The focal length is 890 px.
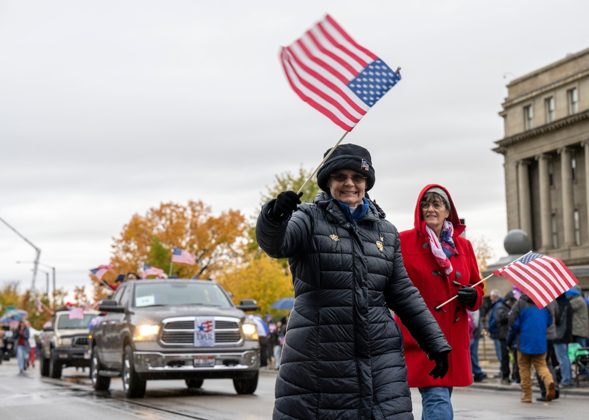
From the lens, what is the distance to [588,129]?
64500 millimetres

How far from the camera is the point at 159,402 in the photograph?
1352 cm

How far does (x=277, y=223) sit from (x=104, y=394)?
12.1 m

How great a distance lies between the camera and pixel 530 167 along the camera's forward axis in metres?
73.8

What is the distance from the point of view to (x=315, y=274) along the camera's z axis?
15.9 ft

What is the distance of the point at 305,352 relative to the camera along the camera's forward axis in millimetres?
4781

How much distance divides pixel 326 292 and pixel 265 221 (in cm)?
58

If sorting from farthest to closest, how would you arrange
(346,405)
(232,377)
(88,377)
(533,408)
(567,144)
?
(567,144) > (88,377) > (232,377) > (533,408) > (346,405)

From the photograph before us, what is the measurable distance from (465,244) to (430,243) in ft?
1.33

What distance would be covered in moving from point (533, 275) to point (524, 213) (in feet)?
221

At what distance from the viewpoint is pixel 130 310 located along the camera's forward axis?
48.1 feet

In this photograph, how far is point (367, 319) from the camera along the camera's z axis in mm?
4828

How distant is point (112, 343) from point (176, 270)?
4608 centimetres

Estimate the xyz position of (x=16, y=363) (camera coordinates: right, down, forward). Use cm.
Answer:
(-1532, 848, 4909)

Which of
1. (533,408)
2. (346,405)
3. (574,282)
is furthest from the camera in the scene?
(533,408)

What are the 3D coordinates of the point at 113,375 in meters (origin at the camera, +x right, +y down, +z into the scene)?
(-3.15, 2.89, 15.59)

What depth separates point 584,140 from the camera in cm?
6444

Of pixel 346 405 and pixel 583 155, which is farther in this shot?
pixel 583 155

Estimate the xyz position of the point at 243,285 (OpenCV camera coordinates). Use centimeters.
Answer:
(-335, 493, 5856)

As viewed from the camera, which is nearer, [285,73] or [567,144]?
[285,73]

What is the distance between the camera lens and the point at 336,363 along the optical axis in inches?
186

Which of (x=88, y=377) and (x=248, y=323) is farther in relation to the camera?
(x=88, y=377)

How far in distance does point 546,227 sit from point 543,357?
59945 mm
